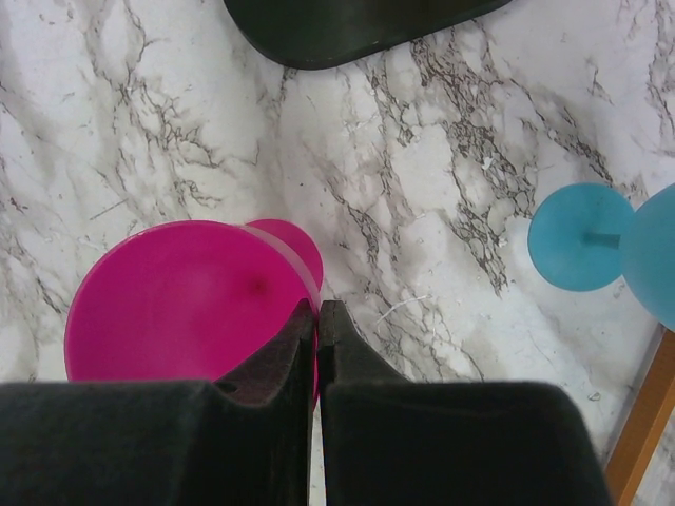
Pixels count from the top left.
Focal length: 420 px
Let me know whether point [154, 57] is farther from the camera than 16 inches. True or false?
false
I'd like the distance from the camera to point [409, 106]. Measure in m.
about 0.280 meters
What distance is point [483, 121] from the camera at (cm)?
about 27.9 centimeters
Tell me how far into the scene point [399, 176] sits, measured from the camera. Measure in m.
about 0.285 meters
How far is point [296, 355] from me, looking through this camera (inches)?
about 3.7 inches
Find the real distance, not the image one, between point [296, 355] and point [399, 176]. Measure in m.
about 0.213 meters
